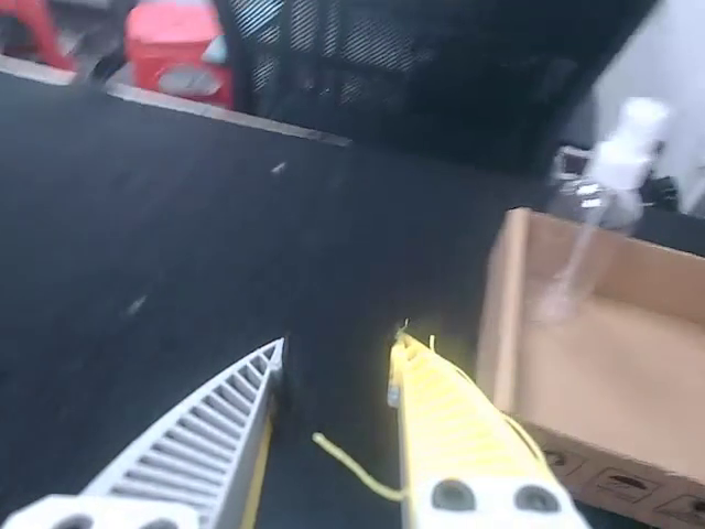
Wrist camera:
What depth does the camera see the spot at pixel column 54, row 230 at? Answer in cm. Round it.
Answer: It's 32 centimeters away.
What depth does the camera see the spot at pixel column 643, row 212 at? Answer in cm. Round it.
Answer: It's 42 centimeters away.
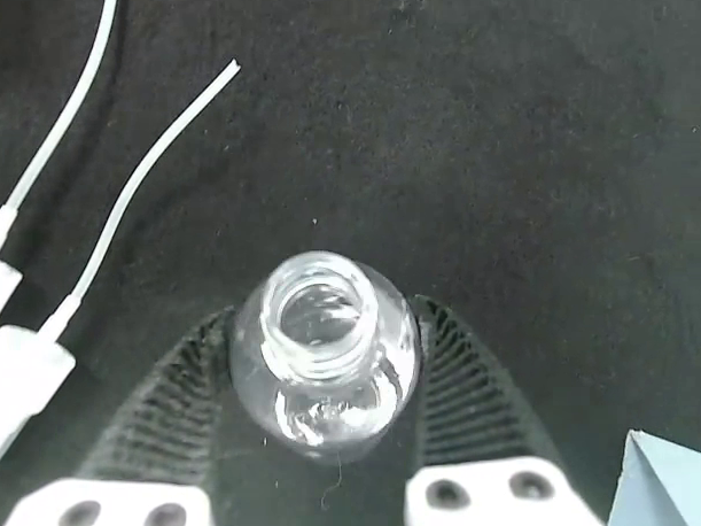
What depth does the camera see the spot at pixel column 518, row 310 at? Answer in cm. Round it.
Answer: It's 20 centimeters away.
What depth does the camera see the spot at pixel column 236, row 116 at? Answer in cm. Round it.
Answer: It's 18 centimeters away.
